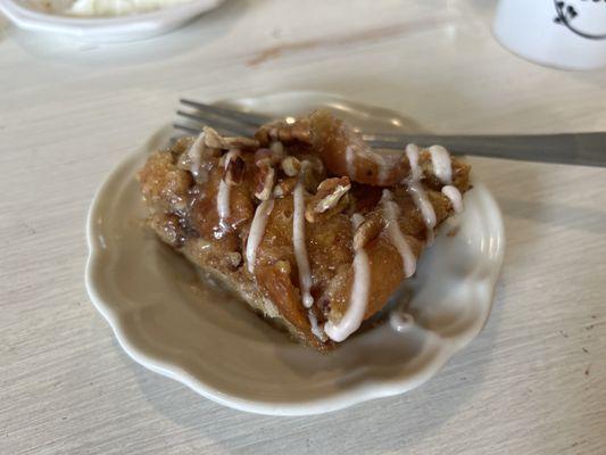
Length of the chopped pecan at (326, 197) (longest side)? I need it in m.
around 0.020 metres
